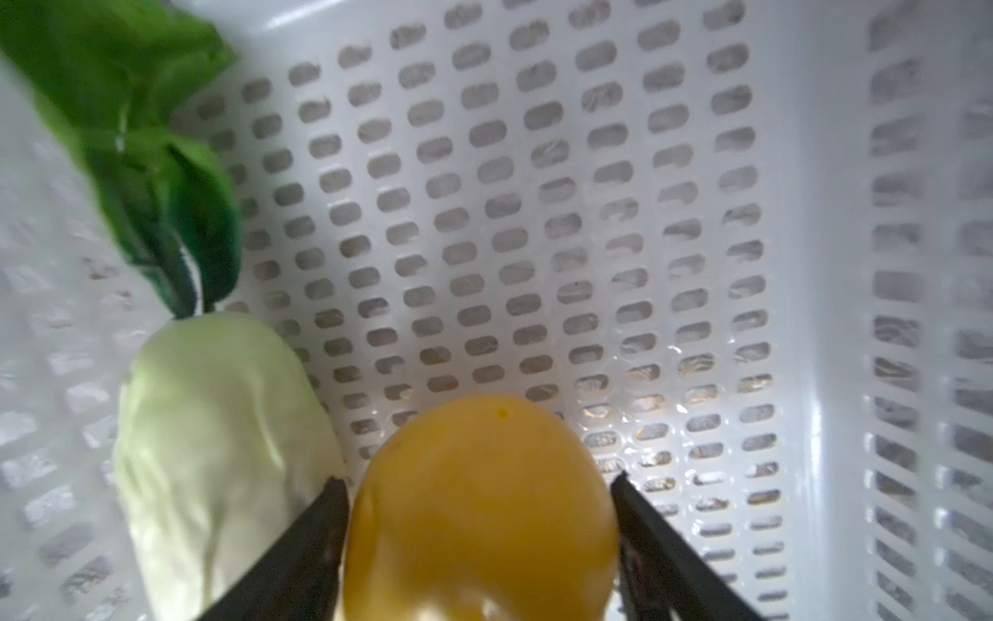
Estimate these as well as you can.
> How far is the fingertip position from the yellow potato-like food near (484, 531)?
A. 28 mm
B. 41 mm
A
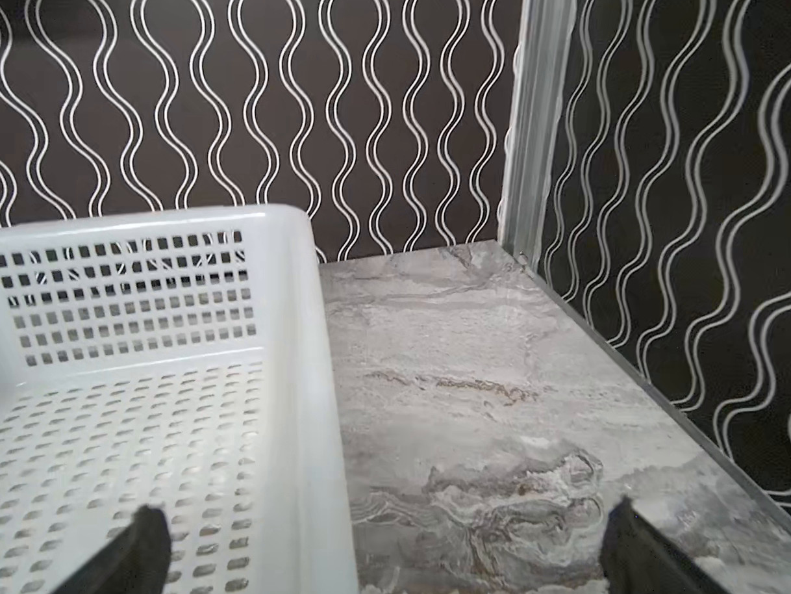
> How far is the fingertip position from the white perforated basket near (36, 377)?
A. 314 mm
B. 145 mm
A
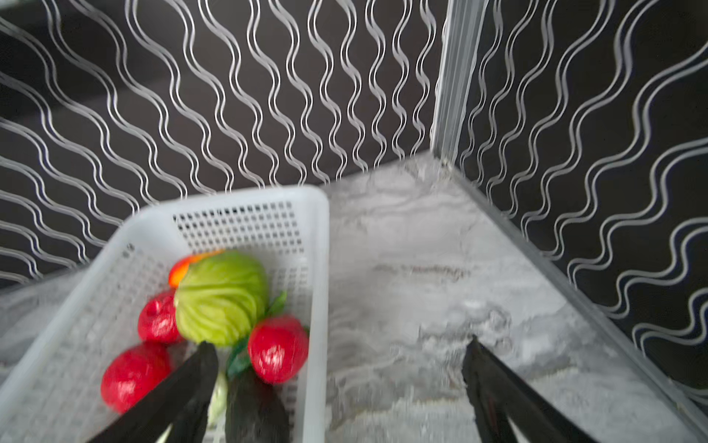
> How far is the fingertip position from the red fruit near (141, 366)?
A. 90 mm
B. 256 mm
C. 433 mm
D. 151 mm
B
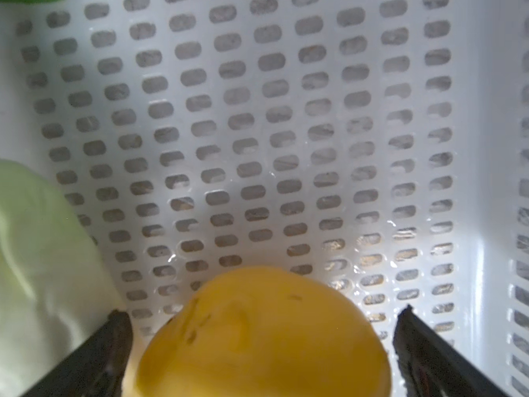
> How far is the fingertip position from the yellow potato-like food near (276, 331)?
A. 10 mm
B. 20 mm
B
